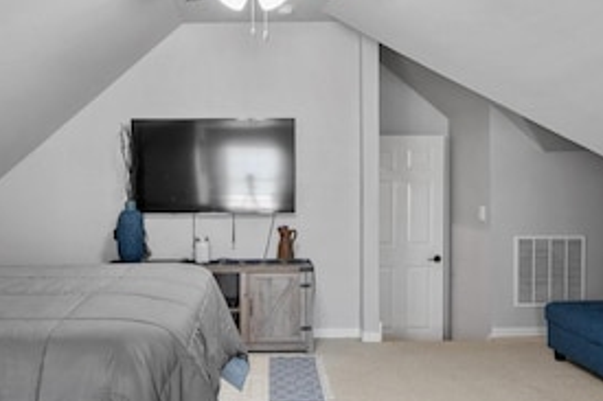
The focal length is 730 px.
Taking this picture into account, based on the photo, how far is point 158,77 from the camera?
5837 mm

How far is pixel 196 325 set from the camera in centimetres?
263

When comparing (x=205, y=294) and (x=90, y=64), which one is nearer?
(x=205, y=294)

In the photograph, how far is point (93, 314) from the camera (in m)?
2.35

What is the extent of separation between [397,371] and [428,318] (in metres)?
1.39

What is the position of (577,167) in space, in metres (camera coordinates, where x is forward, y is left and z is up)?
(6.23, -2.28, 0.27)

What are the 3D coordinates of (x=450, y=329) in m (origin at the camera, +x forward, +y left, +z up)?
(6.43, -1.28, -1.12)

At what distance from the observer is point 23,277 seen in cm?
328

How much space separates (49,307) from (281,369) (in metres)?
2.76

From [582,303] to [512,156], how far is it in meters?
1.40

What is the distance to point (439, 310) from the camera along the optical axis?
20.8 feet

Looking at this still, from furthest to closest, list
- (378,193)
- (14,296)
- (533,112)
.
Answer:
(378,193) → (533,112) → (14,296)

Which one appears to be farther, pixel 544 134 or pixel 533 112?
pixel 544 134

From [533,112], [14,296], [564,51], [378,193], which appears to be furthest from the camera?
[378,193]

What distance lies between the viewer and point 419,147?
6.26 m

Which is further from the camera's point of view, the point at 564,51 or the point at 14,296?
the point at 564,51

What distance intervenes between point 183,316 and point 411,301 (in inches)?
160

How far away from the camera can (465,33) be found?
425 cm

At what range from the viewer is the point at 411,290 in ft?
20.7

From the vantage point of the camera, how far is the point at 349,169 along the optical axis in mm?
5907

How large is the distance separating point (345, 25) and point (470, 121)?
1.38 metres

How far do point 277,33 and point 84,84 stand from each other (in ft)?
5.19

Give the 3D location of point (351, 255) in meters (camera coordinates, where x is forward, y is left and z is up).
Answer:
(5.92, -0.40, -0.44)
